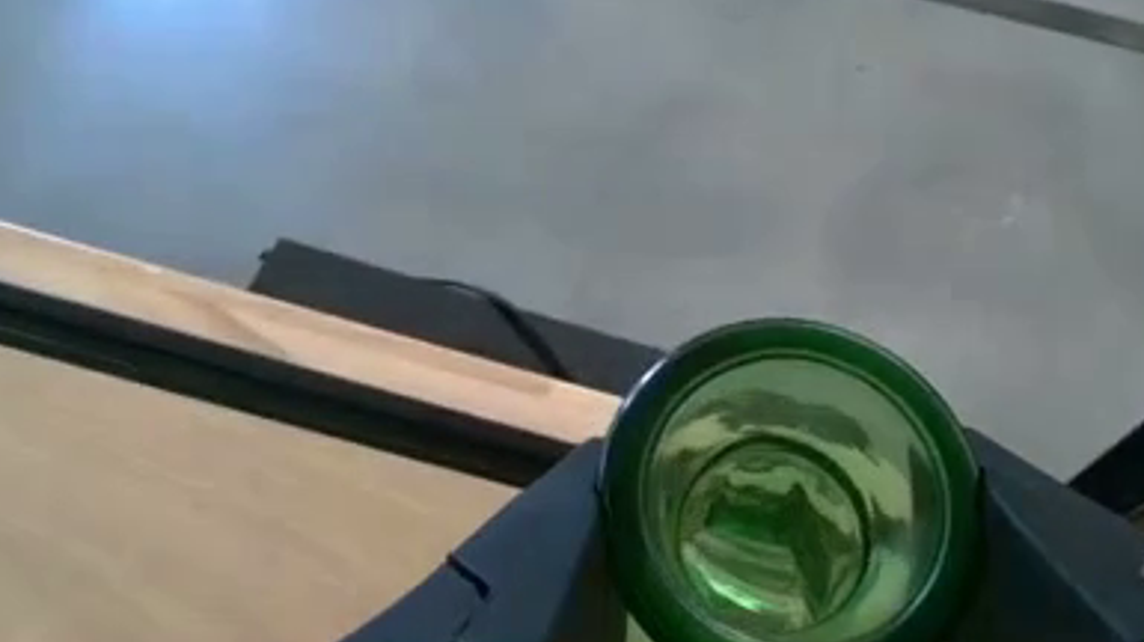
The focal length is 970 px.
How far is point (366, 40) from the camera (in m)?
1.513
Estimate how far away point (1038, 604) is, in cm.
7.3
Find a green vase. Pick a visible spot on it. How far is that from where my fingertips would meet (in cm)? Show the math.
Where the fingertips would meet: pixel (779, 477), depth ≈ 10.9 cm
Green vase: pixel (788, 471), depth ≈ 9.7 cm
Forward = object depth - fingertip depth = 9.7 - 10.9 = -1.2 cm
Right of the fingertips ≈ 0.0 cm
Down from the fingertips ≈ -0.3 cm
Distance = √(forward² + right² + down²) = √((-1.2)² + 0.0² + (-0.3)²) = 1.2 cm
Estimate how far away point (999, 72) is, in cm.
158.8
